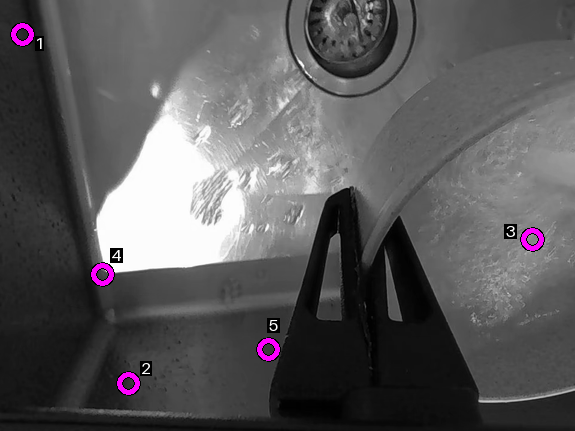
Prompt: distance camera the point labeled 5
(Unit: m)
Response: I'd estimate 0.369 m.

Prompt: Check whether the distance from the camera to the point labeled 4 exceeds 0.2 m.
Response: Yes

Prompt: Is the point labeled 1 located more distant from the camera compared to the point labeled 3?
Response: Yes

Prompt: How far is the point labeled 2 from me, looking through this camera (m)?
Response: The point labeled 2 sits about 0.332 m away.

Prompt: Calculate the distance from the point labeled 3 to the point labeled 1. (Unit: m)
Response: About 0.311 m apart.

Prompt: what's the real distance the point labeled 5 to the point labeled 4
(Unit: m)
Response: About 0.163 m apart.

